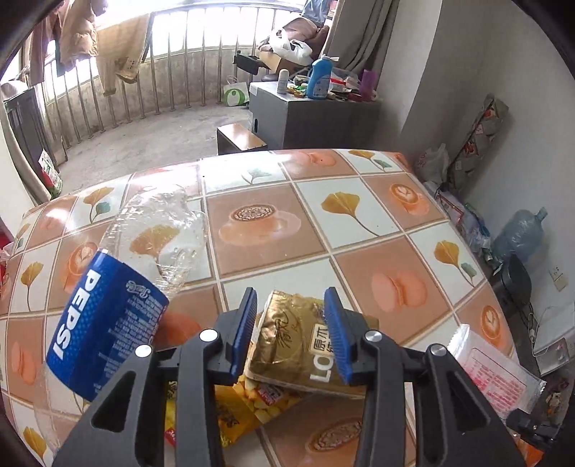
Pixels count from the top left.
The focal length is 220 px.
the surface at <439, 348> vs the surface at <417, 172> farther:
The surface at <417, 172>.
closer: the surface at <419, 320> or the surface at <383, 125>:
The surface at <419, 320>.
d(the surface at <393, 132>, the surface at <200, 154>):
107.7 cm.
